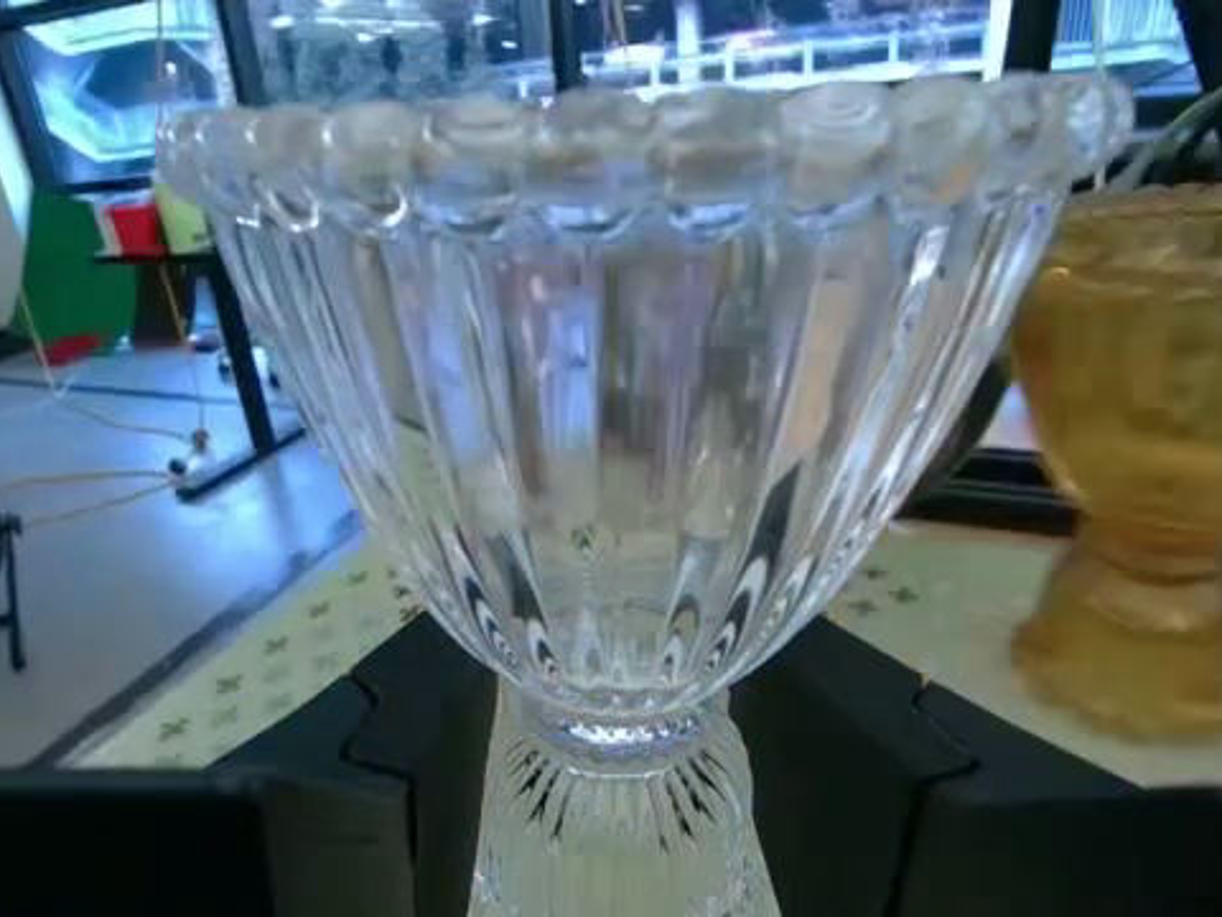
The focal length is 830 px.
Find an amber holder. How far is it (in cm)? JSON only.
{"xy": [1185, 485], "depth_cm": 13.0}
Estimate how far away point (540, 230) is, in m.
0.05
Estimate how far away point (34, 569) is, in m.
2.21
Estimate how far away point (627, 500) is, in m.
0.06
